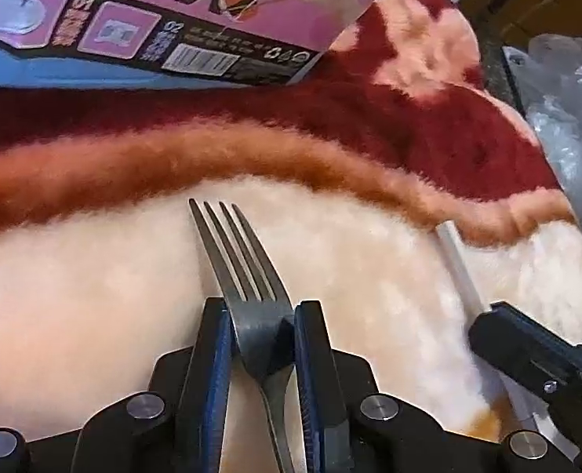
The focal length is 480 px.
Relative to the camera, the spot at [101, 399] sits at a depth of 10.2 cm.
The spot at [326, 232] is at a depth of 15.9 cm.
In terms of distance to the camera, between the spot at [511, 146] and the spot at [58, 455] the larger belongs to the spot at [511, 146].
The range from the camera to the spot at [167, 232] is 12.8 cm.
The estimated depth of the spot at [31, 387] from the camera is 9.4 cm.
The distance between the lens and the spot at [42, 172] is 11.5 cm.
